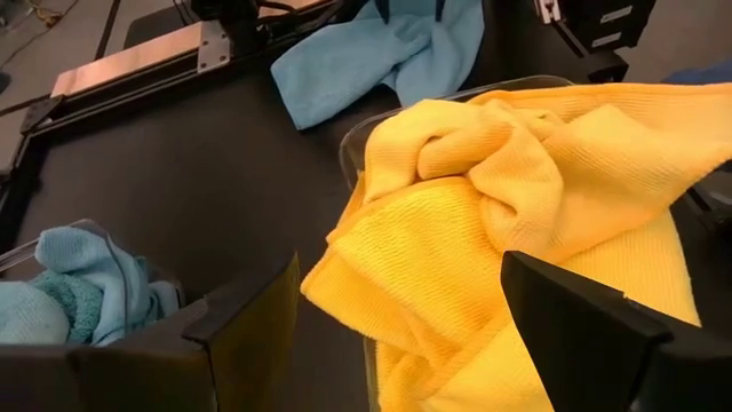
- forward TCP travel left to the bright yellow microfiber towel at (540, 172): 5 centimetres
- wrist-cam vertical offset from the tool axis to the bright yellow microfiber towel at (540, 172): up: 2 centimetres
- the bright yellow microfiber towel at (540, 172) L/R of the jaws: right
